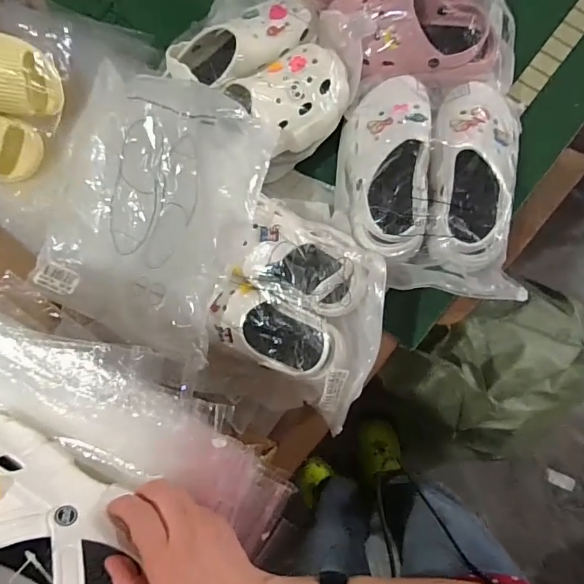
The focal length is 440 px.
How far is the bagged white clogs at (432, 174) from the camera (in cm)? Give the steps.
Opposite edges: (411, 75), (411, 289)
True span: about 29.4 cm
Span in pixels = 289 - 75 = 214 px
Distance from the camera = focal length * true span / span in pixels = 440 * 29.4 / 214 = 60.4 cm
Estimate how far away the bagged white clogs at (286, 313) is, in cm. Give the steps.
Opposite edges: (338, 230), (261, 404)
True span: about 26.3 cm
Span in pixels = sqrt((338 - 261)^2 + (404 - 230)^2) = 190 px
Distance from the camera = focal length * true span / span in pixels = 440 * 26.3 / 190 = 60.9 cm
